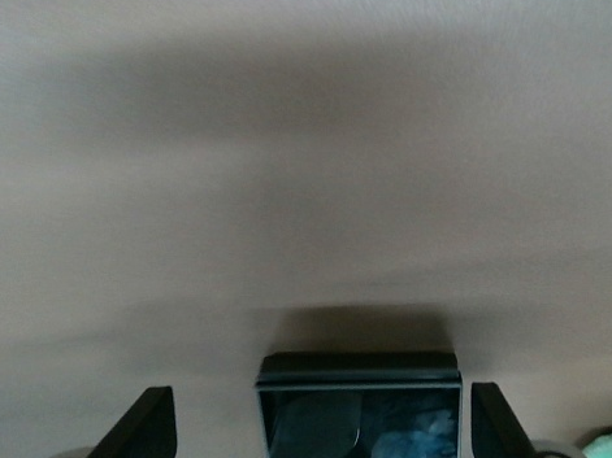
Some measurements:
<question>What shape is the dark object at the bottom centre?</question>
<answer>The part in view looks rectangular.</answer>
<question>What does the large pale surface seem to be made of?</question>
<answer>Possibly fabric or a smooth sheet</answer>
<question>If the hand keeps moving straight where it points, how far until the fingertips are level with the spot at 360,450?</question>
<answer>1.2 centimetres</answer>
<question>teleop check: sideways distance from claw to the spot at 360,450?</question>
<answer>right by 1.2 centimetres</answer>
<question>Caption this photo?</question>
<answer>A dark, black-edged object sits between two black gripper fingers against a greyish surface.</answer>
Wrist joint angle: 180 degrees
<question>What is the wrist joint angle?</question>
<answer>180 degrees</answer>
